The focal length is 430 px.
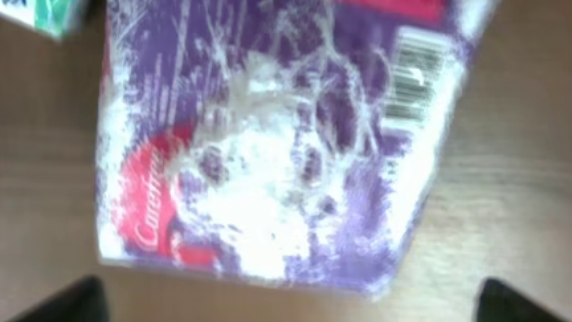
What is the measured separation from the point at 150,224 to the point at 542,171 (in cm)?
18.7

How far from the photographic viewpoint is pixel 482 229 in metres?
0.228

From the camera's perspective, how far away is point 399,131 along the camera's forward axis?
5.55 inches

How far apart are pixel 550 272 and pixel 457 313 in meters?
0.056

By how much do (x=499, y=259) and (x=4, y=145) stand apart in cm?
26.4

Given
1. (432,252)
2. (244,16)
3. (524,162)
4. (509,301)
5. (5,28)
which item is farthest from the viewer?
(432,252)

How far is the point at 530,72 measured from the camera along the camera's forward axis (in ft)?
0.631

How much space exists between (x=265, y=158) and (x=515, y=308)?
86 millimetres

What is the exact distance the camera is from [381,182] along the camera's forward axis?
147 mm

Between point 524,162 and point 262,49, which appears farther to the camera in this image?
point 524,162

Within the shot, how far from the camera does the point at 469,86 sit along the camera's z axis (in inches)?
7.70

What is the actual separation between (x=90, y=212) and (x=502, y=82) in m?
0.213

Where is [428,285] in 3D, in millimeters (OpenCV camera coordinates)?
(80, 70, 244)

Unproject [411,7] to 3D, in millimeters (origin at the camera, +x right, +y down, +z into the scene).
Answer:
(38, -46, 127)

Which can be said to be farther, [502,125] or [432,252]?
[432,252]

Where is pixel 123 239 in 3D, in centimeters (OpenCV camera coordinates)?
(-5.7, 2.7, 15.1)

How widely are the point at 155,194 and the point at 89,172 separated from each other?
0.090 m

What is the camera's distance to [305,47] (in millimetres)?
131

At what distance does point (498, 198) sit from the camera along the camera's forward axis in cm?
22.0

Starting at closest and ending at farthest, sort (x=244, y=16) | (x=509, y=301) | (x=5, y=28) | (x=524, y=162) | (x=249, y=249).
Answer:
(x=509, y=301)
(x=244, y=16)
(x=249, y=249)
(x=5, y=28)
(x=524, y=162)

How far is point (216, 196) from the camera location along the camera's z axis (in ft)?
0.480

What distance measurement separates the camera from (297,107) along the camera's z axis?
138mm

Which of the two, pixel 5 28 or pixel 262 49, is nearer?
pixel 262 49
